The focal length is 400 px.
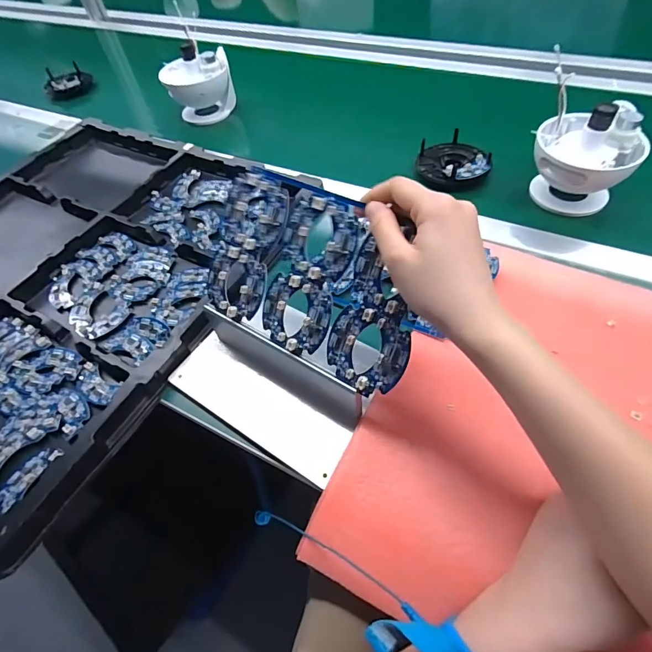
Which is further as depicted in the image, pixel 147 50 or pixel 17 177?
pixel 147 50

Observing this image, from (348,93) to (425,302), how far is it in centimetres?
64.6

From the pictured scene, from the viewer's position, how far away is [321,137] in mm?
797

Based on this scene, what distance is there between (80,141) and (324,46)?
1.524 ft

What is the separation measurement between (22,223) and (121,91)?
921 millimetres

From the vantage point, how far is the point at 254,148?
0.830 metres

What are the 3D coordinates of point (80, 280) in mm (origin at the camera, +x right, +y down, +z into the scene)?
(-312, -57, 511)

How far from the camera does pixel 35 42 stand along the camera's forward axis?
1.215 meters

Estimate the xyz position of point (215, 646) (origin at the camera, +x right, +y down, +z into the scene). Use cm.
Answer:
(-23.7, 68.9, 86.6)

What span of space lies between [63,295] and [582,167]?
0.640 meters

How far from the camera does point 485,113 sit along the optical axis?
2.156 ft

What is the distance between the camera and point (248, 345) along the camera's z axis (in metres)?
0.413

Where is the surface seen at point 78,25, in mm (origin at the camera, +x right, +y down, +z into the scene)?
(-713, -866, 1160)

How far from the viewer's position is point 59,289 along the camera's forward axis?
50.6cm

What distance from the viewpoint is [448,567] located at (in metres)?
0.294

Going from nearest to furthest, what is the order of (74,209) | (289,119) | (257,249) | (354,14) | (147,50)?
(257,249) < (74,209) < (289,119) < (147,50) < (354,14)

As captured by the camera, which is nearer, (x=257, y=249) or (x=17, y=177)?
(x=257, y=249)

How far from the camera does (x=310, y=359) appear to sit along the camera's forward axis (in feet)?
1.125

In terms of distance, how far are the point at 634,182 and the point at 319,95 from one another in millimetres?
1224

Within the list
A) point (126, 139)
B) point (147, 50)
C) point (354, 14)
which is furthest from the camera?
point (354, 14)

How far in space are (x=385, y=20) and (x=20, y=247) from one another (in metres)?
2.420

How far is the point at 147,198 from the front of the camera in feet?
1.976

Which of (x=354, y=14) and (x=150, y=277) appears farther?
(x=354, y=14)
